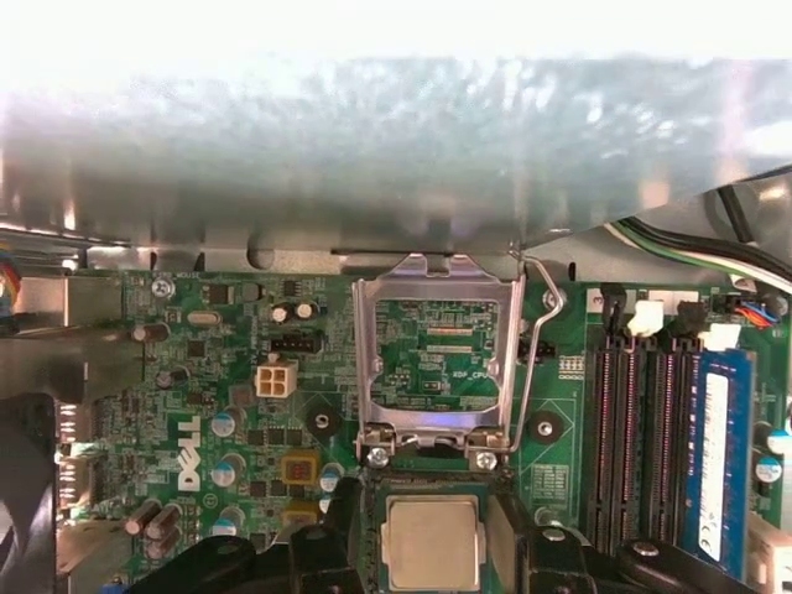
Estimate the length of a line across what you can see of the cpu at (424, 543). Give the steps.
True size ≈ 3.1 cm
Edges: (383, 543), (478, 543)
Size in the image = 478 - 383 = 95 px
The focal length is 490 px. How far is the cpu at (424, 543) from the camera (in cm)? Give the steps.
Distance from the camera = focal length * true size / size in the image = 490 * 3.1 / 95 = 16.0 cm
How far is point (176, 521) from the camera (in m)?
0.169
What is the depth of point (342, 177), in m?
0.055
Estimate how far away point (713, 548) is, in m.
0.142
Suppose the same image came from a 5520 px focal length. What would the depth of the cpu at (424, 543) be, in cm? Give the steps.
Distance from the camera = focal length * true size / size in the image = 5520 * 3.1 / 95 = 180.1 cm
